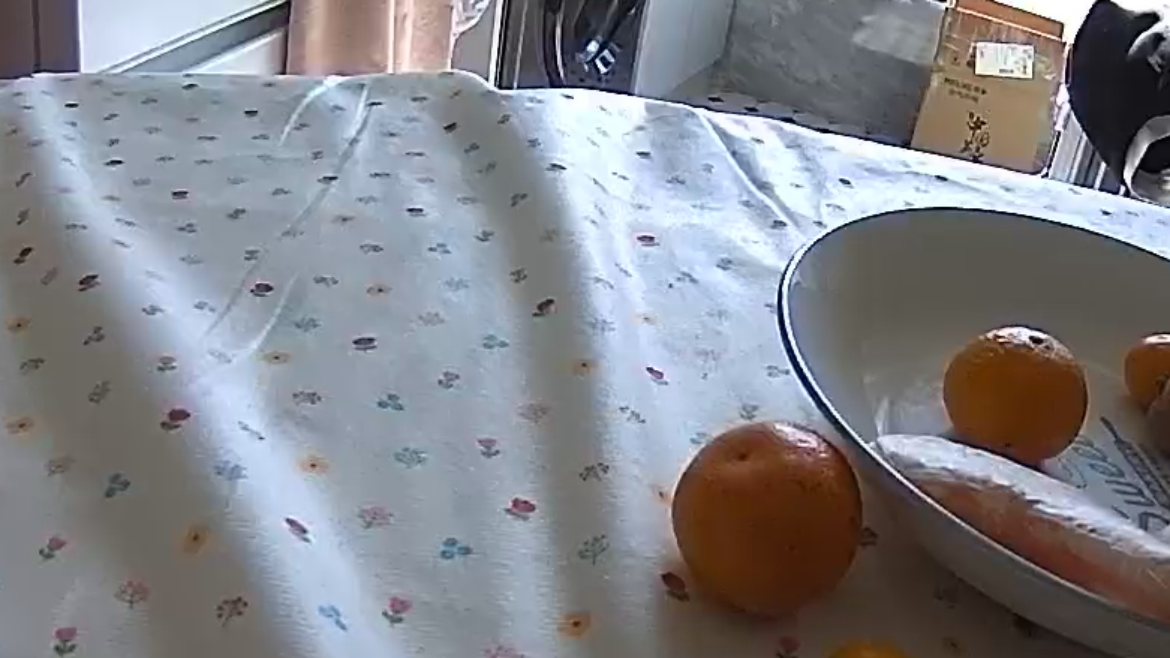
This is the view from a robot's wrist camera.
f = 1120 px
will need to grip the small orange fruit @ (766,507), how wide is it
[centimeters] Around 4 cm, I'd say.
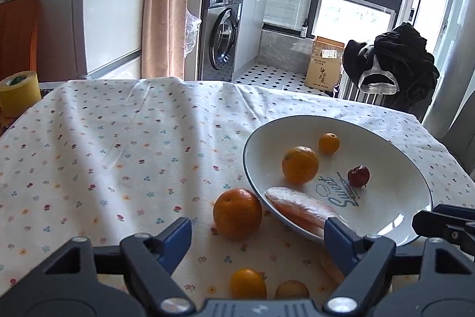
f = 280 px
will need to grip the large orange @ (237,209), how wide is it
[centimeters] Around 4 cm, I'd say.
